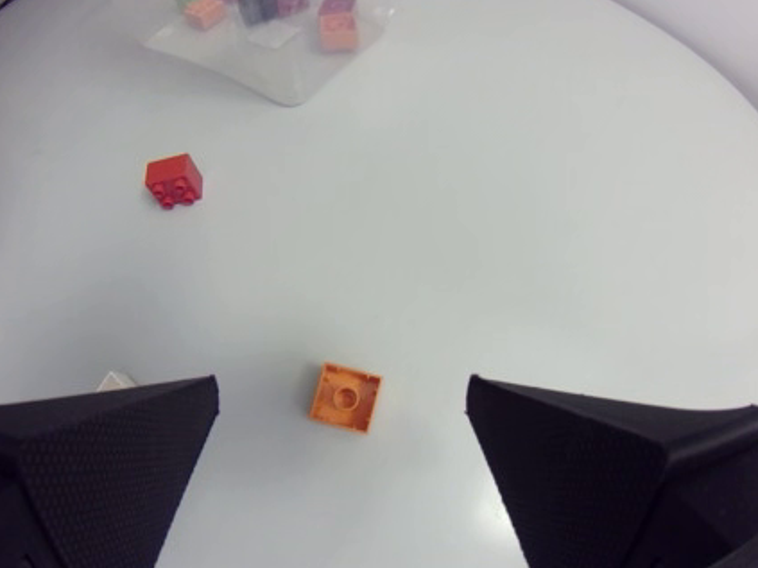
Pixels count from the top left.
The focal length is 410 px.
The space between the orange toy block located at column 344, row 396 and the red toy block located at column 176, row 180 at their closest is 14.4 cm.
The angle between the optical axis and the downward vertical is 19 deg.
